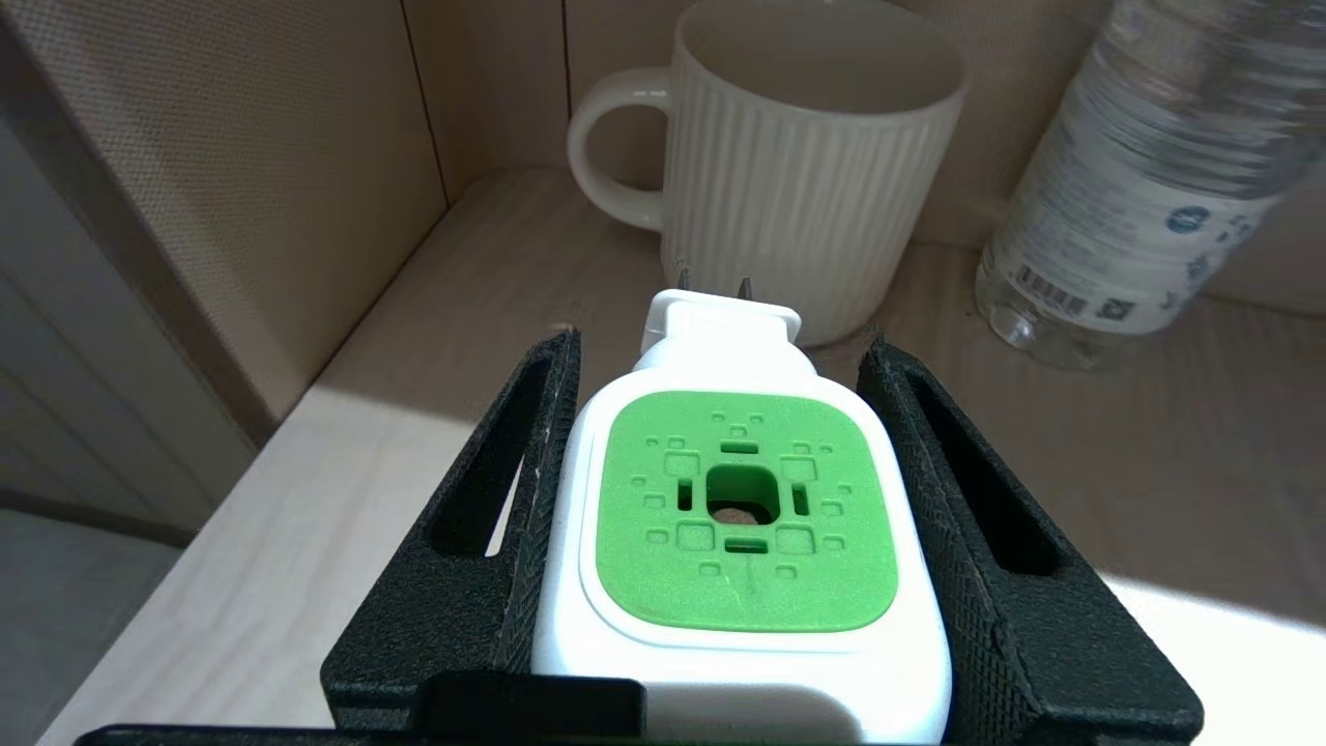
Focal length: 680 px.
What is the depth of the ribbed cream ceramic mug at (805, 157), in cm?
22.6
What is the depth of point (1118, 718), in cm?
6.6
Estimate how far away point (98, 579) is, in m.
0.968
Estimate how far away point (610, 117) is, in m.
0.237
